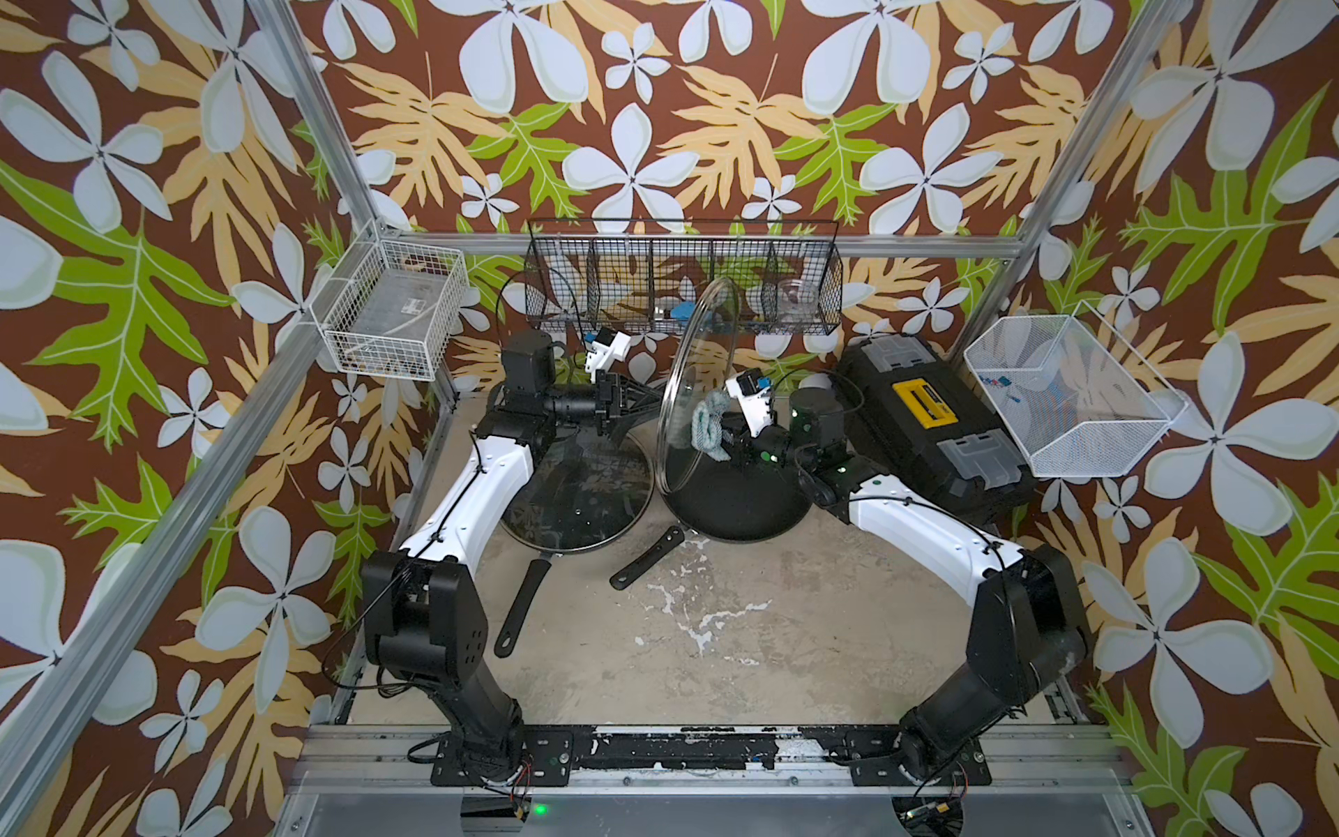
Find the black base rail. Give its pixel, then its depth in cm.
(873, 755), 75.5 cm
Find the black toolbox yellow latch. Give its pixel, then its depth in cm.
(950, 441), 90.4 cm
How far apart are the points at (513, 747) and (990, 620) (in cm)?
58.1
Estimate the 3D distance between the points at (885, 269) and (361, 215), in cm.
97.4
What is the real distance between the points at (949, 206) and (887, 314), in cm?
23.7
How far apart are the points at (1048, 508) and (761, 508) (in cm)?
49.9
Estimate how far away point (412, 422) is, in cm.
110.7
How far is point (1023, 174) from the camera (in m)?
0.875
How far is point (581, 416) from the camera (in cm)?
68.3
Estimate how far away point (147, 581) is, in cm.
49.8
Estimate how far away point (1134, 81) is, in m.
0.744
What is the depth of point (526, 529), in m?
1.058
